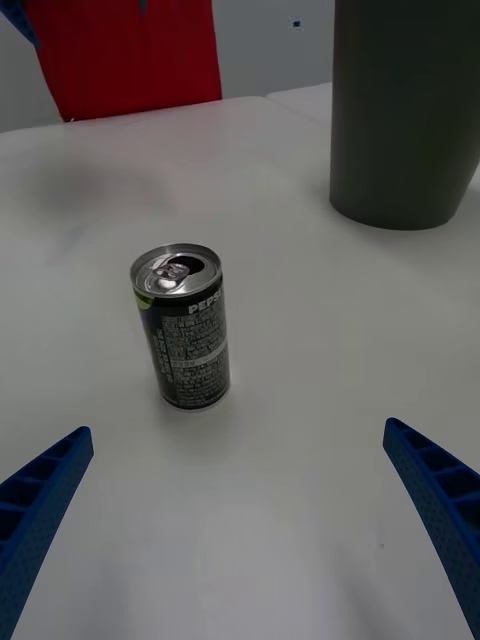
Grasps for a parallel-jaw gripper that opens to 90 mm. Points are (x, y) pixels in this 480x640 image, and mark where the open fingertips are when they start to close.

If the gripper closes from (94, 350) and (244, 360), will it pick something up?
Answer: No

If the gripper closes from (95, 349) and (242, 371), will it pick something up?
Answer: No

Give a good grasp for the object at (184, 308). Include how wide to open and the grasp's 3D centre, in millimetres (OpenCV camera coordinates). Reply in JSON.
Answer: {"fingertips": [[120, 316], [240, 300]], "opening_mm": 74, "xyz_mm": [-33, -9, 242]}

